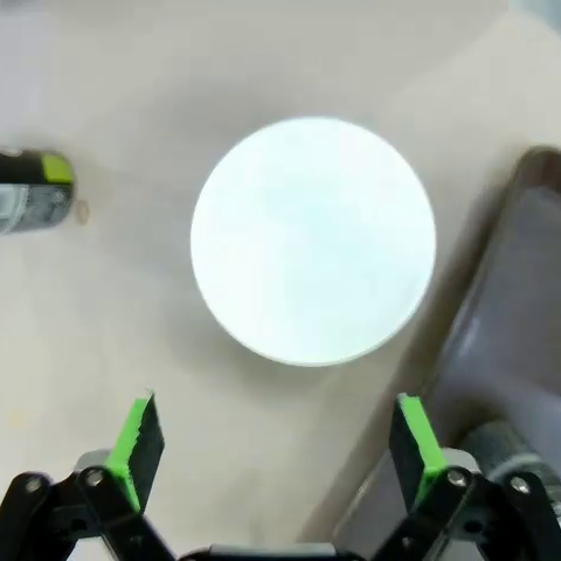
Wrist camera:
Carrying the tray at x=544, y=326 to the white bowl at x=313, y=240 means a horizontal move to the left in the frame.
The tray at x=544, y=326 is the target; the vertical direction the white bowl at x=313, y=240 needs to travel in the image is down.
